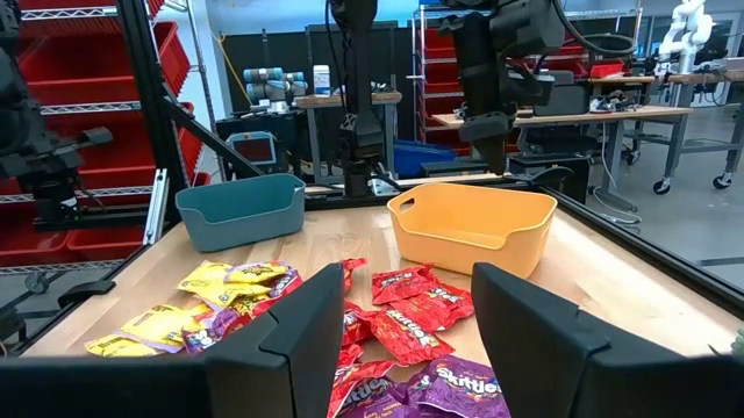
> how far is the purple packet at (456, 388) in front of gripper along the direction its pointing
Close to 12.5 centimetres.
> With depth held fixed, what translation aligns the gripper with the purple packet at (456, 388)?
You'd go 5.1 centimetres to the right and 17.1 centimetres down.
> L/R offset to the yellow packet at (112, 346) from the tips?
Roughly 26.1 centimetres to the left.
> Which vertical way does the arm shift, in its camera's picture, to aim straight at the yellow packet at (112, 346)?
It's down.
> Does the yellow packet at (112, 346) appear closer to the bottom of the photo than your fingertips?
Yes.
